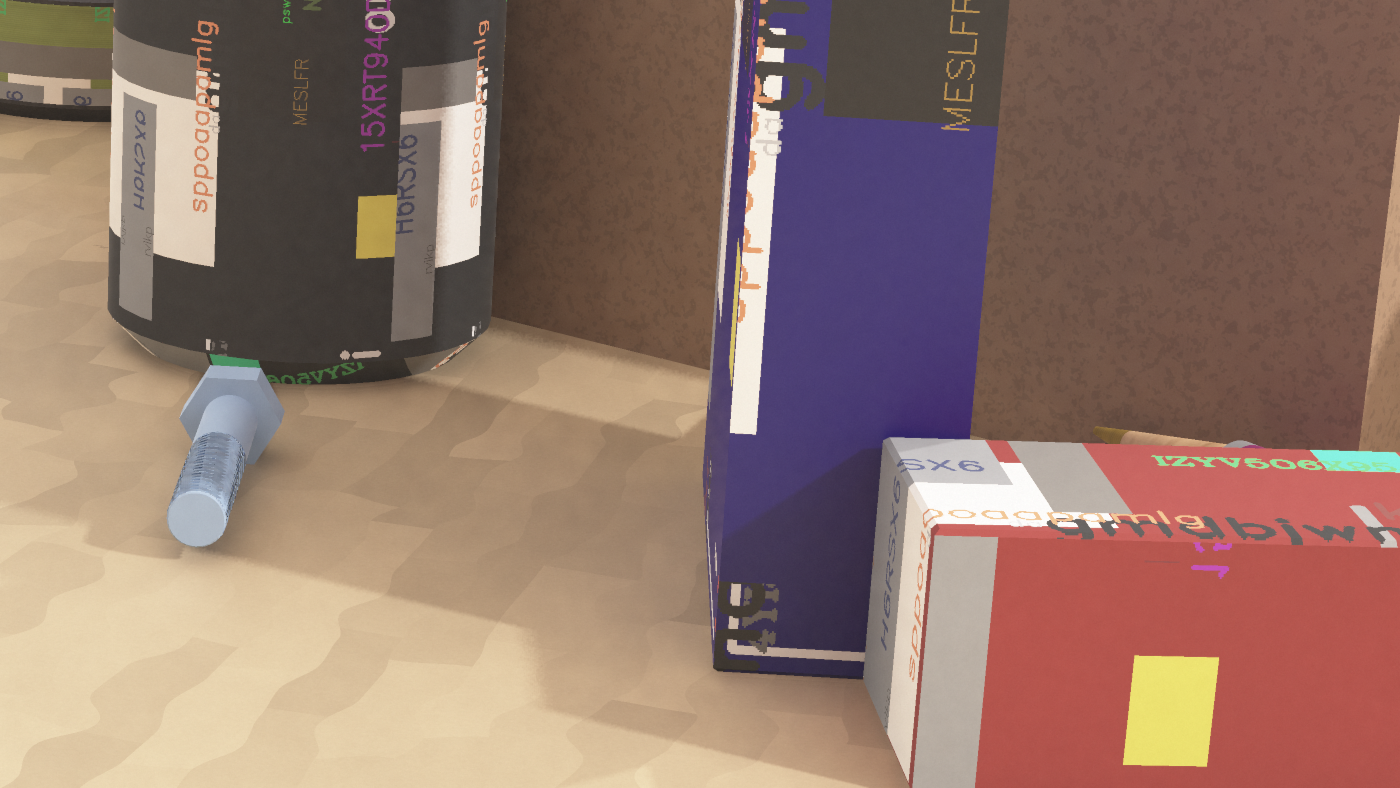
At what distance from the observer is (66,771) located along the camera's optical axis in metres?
0.495

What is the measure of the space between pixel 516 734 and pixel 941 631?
66 millimetres

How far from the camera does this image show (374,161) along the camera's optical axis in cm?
67.0

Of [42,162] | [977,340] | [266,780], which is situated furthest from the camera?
[42,162]

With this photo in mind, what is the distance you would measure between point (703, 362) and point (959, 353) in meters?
0.182

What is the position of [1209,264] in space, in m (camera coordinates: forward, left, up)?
(0.646, -0.092, 0.023)

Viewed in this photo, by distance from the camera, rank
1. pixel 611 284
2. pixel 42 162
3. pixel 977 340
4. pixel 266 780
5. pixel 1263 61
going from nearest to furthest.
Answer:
pixel 266 780 < pixel 977 340 < pixel 1263 61 < pixel 611 284 < pixel 42 162

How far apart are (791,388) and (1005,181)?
0.142 metres

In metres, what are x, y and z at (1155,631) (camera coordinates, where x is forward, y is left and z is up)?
(0.503, -0.064, -0.034)

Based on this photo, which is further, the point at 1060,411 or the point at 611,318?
the point at 611,318

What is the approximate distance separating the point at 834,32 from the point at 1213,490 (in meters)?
0.087

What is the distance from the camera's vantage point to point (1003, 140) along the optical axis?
665mm

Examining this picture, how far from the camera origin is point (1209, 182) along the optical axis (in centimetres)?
64.3

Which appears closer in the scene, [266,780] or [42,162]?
[266,780]

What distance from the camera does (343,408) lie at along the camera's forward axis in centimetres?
67.1

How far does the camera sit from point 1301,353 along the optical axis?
63.9 cm

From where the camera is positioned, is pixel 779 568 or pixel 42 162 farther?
pixel 42 162

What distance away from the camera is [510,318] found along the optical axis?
739 millimetres

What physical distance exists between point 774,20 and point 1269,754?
12.8cm

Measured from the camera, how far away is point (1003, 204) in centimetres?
66.8

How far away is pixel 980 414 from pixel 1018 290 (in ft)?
0.086

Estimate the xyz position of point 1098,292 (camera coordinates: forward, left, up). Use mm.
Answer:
(660, -74, 19)

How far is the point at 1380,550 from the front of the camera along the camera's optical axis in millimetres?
504
